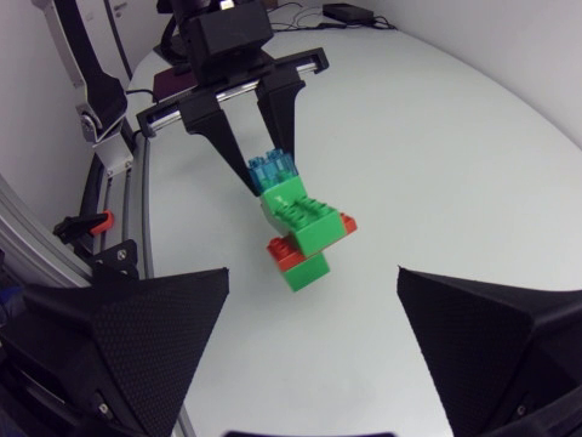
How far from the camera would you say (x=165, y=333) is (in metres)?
0.071

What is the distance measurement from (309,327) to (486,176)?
33.9cm

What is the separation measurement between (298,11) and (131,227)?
1.320 m

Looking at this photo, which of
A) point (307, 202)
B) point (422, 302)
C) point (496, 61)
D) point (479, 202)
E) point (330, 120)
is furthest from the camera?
point (496, 61)

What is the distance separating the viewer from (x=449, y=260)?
27.8 cm

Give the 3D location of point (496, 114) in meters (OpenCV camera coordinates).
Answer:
(0.437, -0.220, 0.440)

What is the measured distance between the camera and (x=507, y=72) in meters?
0.494

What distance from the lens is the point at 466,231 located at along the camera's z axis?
0.971 feet

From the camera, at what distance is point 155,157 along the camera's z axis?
18.21 inches

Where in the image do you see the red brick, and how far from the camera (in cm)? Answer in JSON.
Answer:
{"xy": [285, 253], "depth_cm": 18.6}

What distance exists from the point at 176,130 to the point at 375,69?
0.480m

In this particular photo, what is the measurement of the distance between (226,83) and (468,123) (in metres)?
0.465

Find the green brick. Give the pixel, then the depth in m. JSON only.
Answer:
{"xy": [302, 217], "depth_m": 0.175}

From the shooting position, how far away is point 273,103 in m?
0.196

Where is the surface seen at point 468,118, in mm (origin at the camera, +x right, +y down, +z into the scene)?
(347, -196, 435)

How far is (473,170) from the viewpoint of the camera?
0.353 m

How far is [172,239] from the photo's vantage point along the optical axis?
0.345 meters

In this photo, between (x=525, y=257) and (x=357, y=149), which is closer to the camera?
(x=525, y=257)

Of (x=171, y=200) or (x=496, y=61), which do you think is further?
(x=496, y=61)
